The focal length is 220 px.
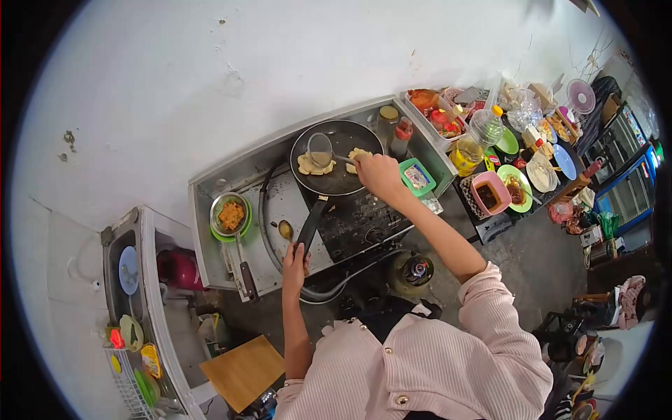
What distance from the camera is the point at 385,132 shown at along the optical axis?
28.58 inches

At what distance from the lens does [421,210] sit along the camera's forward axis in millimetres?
342

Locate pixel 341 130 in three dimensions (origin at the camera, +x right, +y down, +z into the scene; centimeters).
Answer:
(0.2, -25.9, 61.7)

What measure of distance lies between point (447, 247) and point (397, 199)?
118mm

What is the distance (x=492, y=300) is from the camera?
0.235m

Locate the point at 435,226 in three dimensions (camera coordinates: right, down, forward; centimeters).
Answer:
(15.7, 1.8, 33.1)

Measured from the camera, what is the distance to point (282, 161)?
78.1 centimetres

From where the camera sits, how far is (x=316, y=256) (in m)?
0.661

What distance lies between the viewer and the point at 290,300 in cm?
38.3

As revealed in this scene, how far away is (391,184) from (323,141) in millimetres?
265

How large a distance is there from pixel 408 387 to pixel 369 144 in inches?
23.29

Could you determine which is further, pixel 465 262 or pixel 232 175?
pixel 232 175

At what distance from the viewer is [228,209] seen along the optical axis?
68.6 cm

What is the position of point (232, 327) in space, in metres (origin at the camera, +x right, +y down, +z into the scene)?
(-0.714, 0.734, 1.140)

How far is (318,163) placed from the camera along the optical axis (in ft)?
1.932

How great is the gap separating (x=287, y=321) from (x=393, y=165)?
13.96 inches

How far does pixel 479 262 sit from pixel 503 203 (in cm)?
45.0

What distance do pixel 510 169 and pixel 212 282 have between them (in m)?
1.082

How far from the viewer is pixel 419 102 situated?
2.113ft
